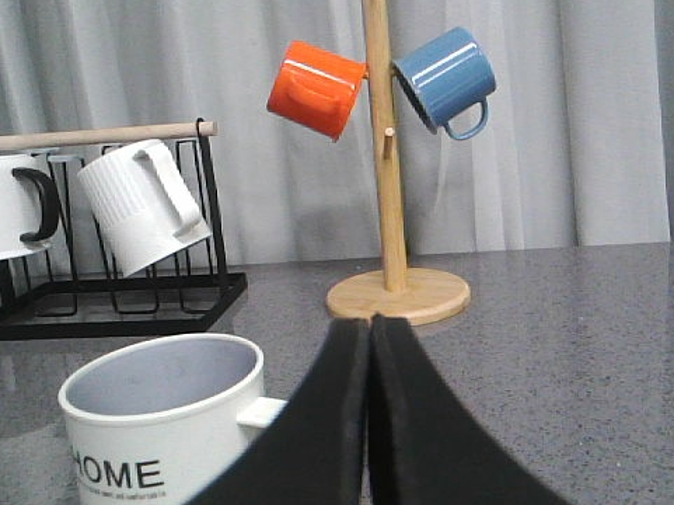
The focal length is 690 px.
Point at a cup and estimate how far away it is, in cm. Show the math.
Position in the image: (446, 76)
Edges: (415, 108), (490, 67)
Size in the image = sqrt((490 - 415)^2 + (108 - 67)^2) = 85 px
Actual size: about 7.2 cm
Depth = focal length * actual size / size in the image = 690 * 7.2 / 85 = 58.4 cm
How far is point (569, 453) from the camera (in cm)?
38.2
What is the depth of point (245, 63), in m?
0.794
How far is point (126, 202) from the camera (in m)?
0.575
